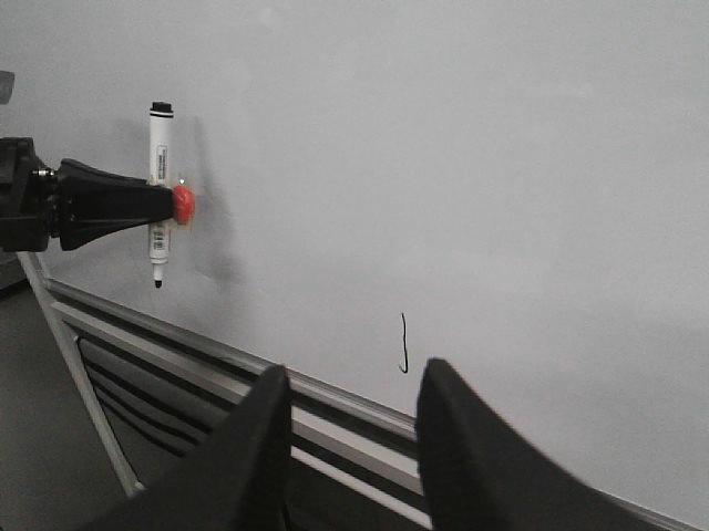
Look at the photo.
[INFO] range the spot at x=490, y=92 to the spot at x=360, y=45 (inches): 3
[INFO] range the spot at x=372, y=365 to the spot at x=273, y=29 (inches): 9
[INFO] range the spot at x=110, y=290 to the spot at x=182, y=221 (inches): 12
[INFO] the spot at x=110, y=290 distance to camera (inches): 25
[INFO] range to the spot at x=490, y=92 (inches): 10
[INFO] the spot at x=372, y=365 camera distance (inches): 16
